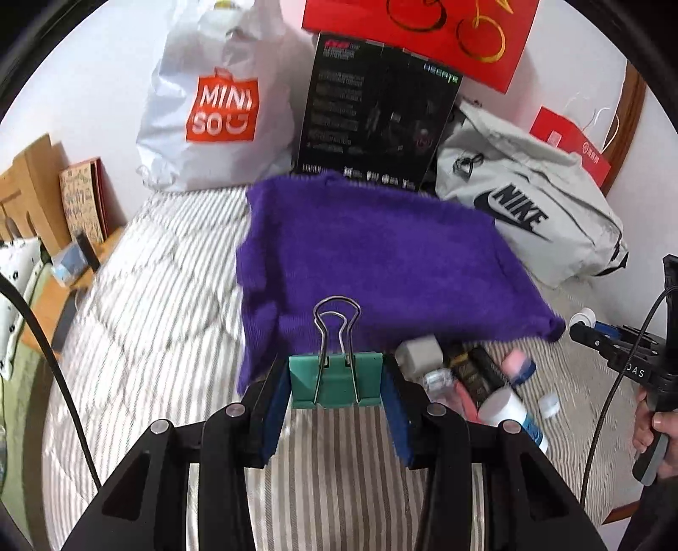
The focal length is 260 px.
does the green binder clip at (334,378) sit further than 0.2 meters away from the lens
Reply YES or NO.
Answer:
NO
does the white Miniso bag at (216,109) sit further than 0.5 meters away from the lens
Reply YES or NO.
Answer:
NO
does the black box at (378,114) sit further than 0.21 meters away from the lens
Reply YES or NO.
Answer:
YES
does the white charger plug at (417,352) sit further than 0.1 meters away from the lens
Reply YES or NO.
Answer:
YES
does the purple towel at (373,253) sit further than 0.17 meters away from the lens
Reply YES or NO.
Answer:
YES
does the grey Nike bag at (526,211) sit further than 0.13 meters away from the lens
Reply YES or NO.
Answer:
YES
